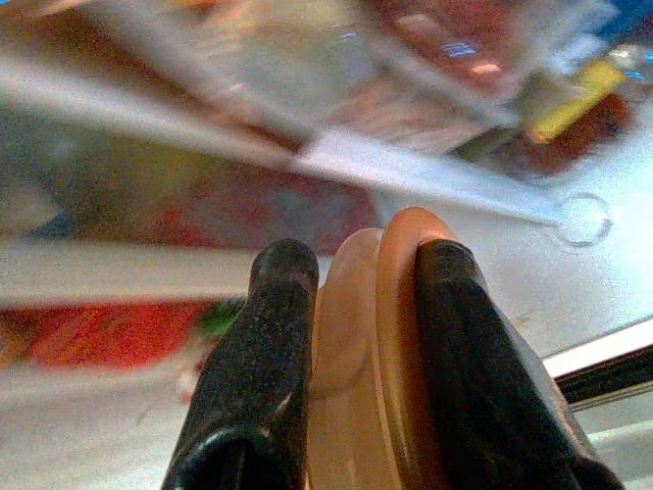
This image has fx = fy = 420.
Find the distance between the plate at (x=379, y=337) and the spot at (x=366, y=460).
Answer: From the plate at (x=379, y=337) to the spot at (x=366, y=460) it is 19 mm.
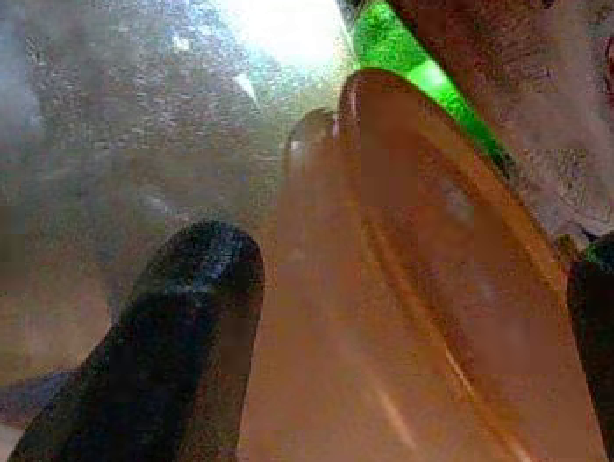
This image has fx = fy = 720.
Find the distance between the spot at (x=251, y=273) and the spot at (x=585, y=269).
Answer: From the spot at (x=251, y=273) to the spot at (x=585, y=269) it is 46 mm.
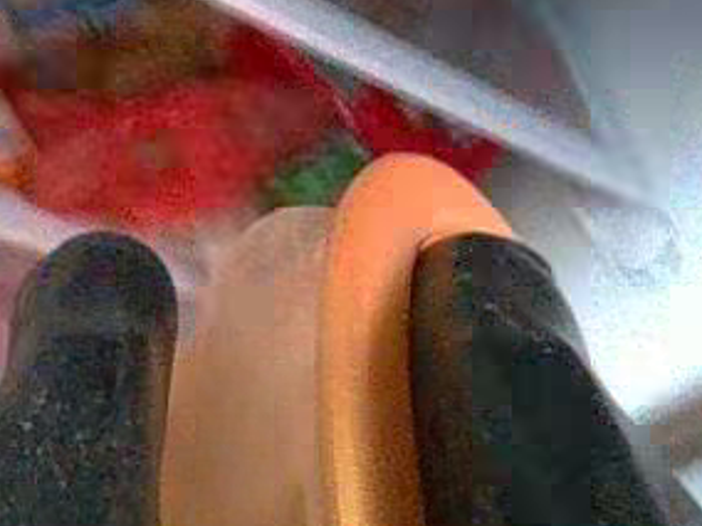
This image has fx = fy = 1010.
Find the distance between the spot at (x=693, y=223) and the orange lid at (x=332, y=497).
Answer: From the spot at (x=693, y=223) to the orange lid at (x=332, y=497) it is 673 mm.
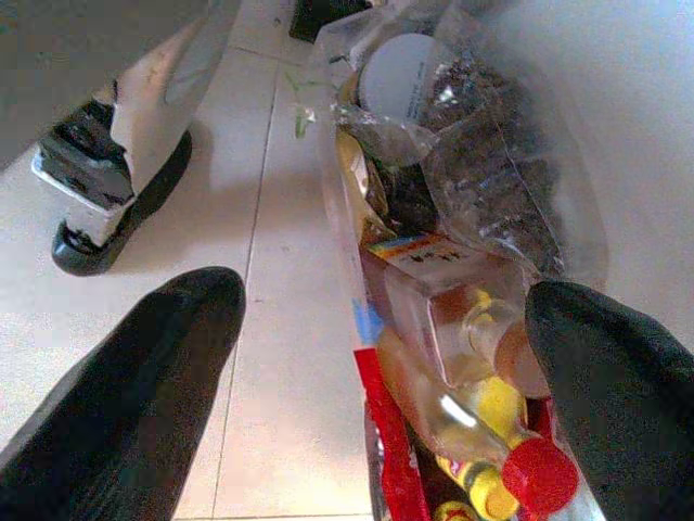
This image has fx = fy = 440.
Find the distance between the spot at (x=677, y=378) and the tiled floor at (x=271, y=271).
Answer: From the spot at (x=677, y=378) to the tiled floor at (x=271, y=271) it is 534 mm.
